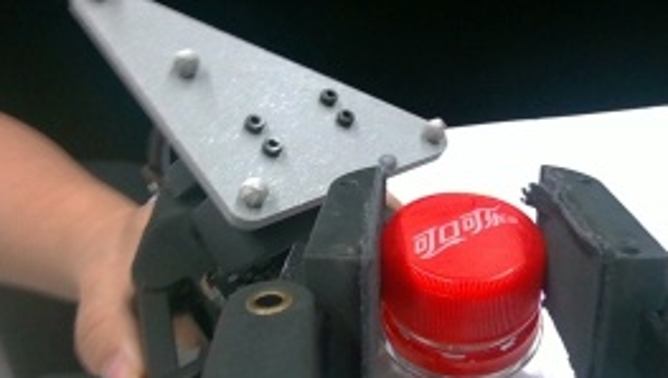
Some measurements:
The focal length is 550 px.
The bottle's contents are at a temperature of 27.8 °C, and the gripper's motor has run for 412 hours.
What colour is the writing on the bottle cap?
White or pale silver
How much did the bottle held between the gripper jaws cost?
The price of the bottle cannot be determined from the photo.
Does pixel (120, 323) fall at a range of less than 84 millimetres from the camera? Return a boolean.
false
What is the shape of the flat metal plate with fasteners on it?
The metal plate is roughly triangular with rounded corners.
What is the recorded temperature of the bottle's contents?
27.8 °C
